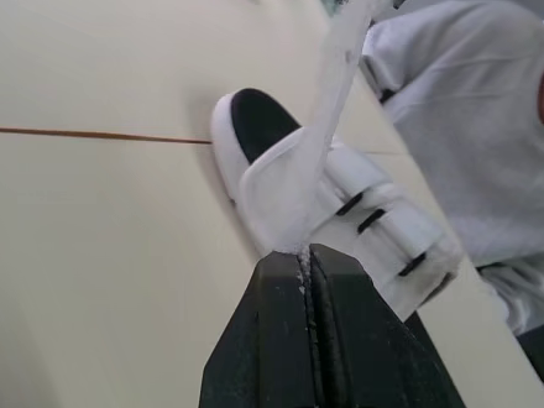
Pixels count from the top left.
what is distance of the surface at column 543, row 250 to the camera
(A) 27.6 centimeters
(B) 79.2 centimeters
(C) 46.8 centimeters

(B) 79.2 centimeters

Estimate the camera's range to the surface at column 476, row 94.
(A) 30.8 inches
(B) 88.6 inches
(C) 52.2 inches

(A) 30.8 inches

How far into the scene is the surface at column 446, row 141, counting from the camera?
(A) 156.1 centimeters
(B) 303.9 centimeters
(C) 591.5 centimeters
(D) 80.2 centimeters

(D) 80.2 centimeters

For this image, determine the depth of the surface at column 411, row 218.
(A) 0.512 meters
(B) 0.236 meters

(B) 0.236 meters

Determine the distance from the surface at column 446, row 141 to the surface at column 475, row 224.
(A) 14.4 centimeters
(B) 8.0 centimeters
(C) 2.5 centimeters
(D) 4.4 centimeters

(A) 14.4 centimeters

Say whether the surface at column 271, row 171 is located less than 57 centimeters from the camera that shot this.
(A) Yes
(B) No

(A) Yes

